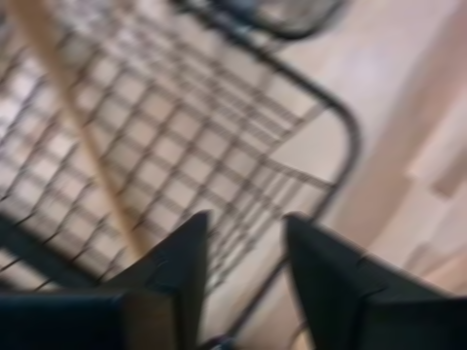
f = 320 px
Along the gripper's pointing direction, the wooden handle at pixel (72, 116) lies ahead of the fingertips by 17.1 cm.
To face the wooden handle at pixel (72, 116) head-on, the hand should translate 13.6 cm left and 1.3 cm up.
